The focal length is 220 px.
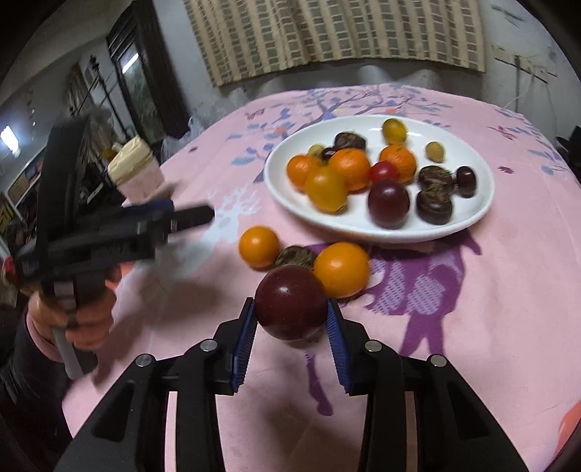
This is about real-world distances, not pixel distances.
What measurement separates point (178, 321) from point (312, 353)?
0.397ft

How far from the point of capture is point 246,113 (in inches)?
21.33

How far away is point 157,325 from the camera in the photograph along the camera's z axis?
0.175 m

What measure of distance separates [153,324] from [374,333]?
7.60 inches

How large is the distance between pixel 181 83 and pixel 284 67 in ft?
3.020

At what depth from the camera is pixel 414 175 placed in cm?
19.7

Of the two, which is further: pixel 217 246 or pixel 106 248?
pixel 217 246

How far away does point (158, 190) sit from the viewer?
314 millimetres

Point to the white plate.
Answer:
(363, 228)

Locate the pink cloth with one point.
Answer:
[490,291]

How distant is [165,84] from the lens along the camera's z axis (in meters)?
1.031

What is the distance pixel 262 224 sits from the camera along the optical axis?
0.226m

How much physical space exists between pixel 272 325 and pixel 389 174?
0.159 m

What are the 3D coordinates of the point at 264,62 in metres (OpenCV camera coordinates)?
(-0.127, -0.855, 0.767)

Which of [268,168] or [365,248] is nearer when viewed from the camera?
[365,248]

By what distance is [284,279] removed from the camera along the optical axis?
10.9 cm

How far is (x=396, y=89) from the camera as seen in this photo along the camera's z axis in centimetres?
42.8

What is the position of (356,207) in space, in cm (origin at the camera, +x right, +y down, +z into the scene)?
(6.0, -3.7, 20.0)

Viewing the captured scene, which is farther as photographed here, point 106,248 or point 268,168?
point 268,168
